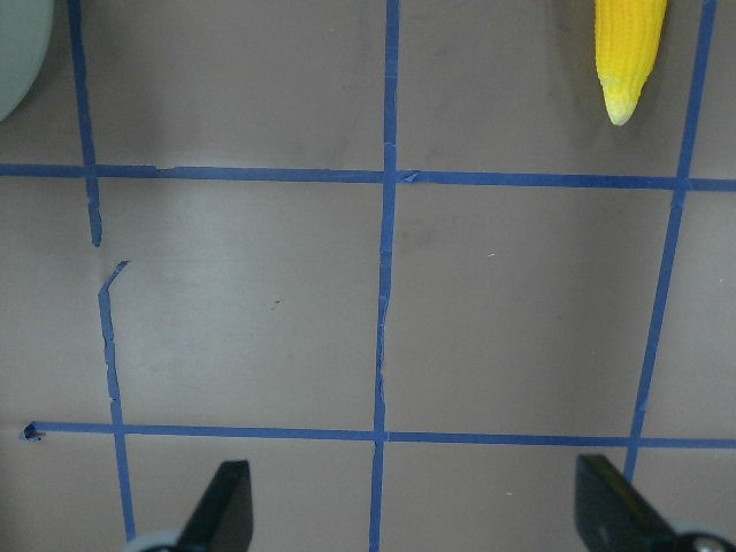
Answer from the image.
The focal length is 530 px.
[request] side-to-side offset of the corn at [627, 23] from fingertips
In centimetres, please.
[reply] 16.2 cm right, approximately.
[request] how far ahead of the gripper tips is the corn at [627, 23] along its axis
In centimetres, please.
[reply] Roughly 22.8 cm.
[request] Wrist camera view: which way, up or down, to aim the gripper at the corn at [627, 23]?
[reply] Needs to go up.
